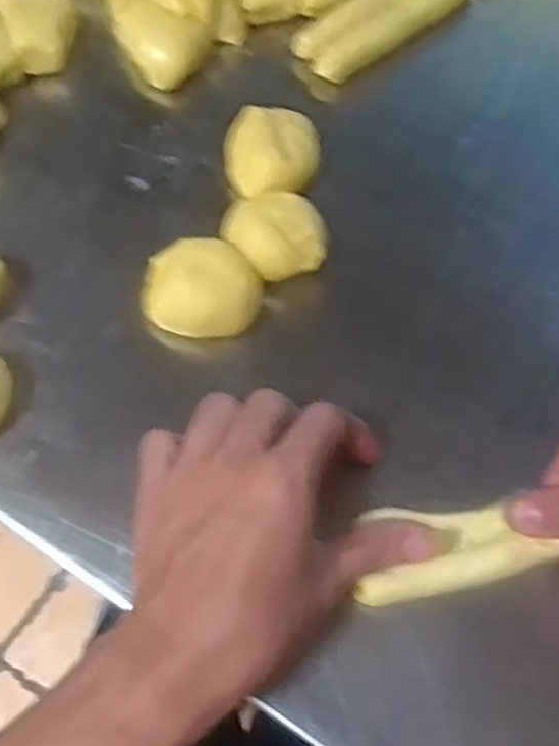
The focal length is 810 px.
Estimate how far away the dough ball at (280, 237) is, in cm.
38.9
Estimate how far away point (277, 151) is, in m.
0.398
